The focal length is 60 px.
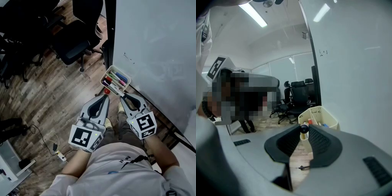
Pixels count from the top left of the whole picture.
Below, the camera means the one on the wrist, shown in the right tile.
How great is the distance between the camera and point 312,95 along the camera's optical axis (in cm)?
204.3

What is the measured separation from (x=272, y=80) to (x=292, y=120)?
1.637 meters

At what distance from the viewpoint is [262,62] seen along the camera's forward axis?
2.265 m

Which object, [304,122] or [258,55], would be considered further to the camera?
[258,55]

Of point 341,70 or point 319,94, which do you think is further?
point 319,94

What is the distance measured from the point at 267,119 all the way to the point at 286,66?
7.073 ft

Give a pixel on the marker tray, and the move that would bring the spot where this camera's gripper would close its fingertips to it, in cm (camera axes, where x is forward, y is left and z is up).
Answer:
[327, 117], offset (6.8, -10.4, -1.8)

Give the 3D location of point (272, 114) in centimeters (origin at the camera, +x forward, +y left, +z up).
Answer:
(226.8, 86.1, -66.3)

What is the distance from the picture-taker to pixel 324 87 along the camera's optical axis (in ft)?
0.560

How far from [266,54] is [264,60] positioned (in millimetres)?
302

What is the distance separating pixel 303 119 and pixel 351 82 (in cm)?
20.7

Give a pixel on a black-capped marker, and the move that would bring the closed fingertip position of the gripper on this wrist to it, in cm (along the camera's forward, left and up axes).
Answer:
(304, 128), offset (-0.7, -0.8, -0.8)

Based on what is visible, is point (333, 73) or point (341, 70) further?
point (333, 73)

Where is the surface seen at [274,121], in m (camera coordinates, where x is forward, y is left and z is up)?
(1.821, 0.644, -0.751)

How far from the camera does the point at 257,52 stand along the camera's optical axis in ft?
7.011

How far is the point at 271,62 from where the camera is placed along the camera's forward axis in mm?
2225

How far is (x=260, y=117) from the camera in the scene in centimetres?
229.1

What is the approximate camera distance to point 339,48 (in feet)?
0.212

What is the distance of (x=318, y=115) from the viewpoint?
0.224 m
